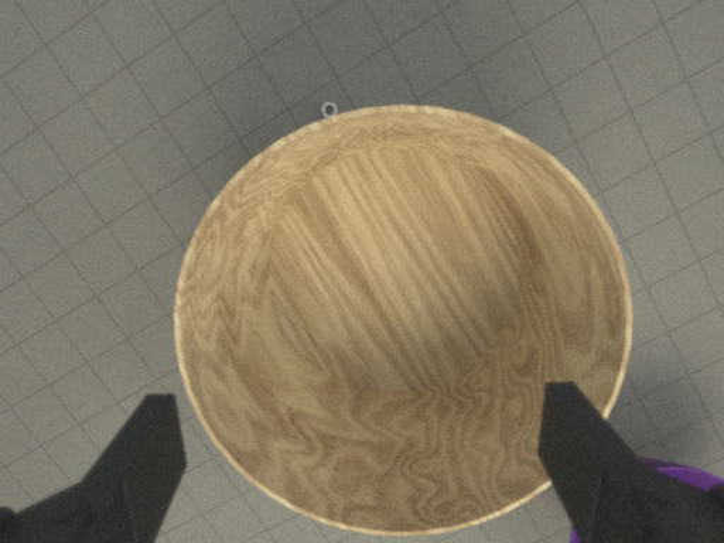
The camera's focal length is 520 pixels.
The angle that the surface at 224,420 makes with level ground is 86°.
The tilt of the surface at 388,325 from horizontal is 0°.
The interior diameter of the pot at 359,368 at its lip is 21.8 centimeters.
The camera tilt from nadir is 14°.
